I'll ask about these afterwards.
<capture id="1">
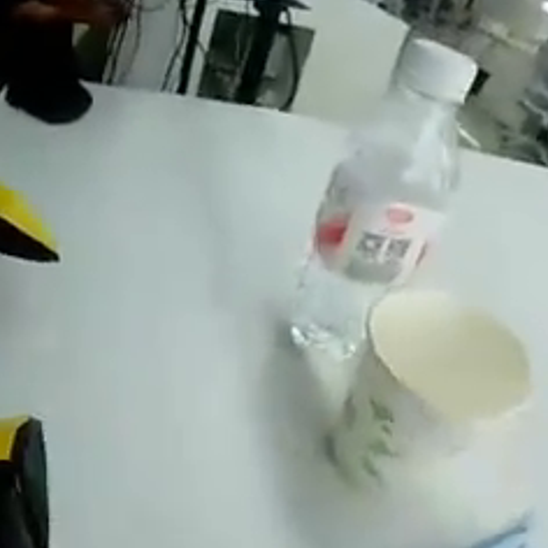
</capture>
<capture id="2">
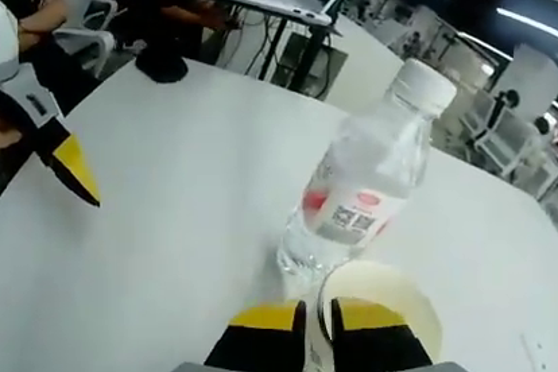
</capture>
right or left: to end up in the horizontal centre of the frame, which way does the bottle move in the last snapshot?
Left.

